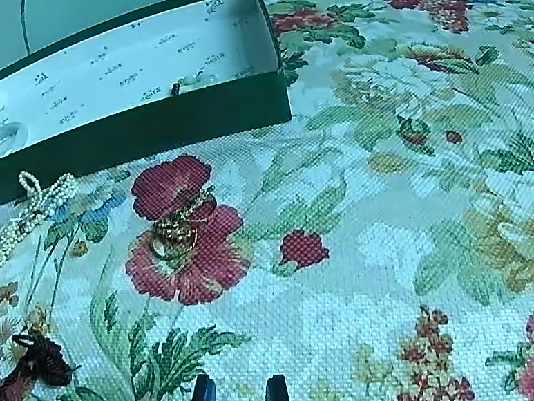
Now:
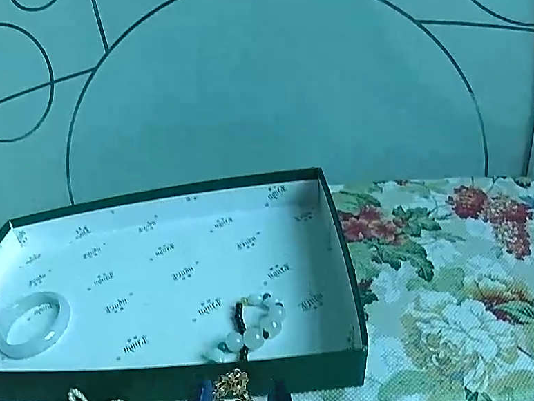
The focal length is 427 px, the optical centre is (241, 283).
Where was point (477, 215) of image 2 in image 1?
[413, 6]
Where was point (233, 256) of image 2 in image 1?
[173, 58]
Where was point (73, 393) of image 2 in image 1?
[24, 175]
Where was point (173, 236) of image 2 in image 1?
[121, 59]
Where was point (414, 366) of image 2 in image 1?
[343, 104]
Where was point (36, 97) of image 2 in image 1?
out of view
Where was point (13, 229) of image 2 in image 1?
out of view
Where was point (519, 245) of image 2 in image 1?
[456, 24]
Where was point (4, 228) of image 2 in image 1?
out of view
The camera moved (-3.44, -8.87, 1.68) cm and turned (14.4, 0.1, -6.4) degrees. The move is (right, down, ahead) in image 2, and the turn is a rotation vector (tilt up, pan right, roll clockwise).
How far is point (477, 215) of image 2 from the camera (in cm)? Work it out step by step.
Match in image 1: (413, 6)
Lens distortion: too large to triangulate
Depth by eye: about 34.1 cm
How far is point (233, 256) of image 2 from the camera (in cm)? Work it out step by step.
Match in image 1: (173, 58)
Lens distortion: too large to triangulate
Depth by eye: about 34.5 cm
